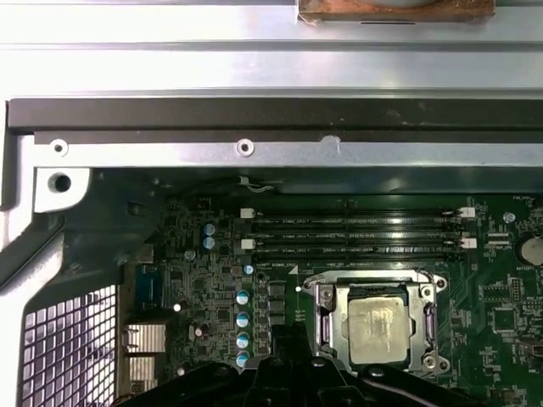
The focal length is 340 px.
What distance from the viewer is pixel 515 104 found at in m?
0.090

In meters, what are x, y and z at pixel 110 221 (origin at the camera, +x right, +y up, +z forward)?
(-0.063, -0.006, 0.133)

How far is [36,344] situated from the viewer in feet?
0.417

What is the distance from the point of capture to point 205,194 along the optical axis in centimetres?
22.8

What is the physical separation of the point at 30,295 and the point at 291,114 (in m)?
0.096

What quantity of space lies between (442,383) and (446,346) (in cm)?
2.5

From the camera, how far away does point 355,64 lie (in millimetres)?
270

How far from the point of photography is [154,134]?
0.089 m

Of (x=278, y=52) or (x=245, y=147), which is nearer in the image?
(x=245, y=147)

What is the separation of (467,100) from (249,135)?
59 mm

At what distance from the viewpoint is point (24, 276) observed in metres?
0.102

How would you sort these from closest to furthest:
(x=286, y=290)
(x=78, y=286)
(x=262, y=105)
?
(x=262, y=105) → (x=78, y=286) → (x=286, y=290)

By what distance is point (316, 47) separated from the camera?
27.0 cm

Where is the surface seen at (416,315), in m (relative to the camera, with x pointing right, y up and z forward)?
(0.099, -0.073, 0.227)

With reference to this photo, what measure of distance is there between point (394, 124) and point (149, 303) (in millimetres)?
199

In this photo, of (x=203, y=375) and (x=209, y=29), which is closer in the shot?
(x=203, y=375)

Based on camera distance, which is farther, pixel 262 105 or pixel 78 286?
pixel 78 286

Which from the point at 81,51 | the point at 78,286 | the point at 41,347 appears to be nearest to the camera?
the point at 41,347

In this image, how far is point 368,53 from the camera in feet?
0.888

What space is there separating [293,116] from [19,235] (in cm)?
8.1

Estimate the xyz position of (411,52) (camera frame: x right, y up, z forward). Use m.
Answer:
(0.115, 0.125, 0.271)

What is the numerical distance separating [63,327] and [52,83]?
210mm

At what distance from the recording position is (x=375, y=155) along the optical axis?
0.090 m
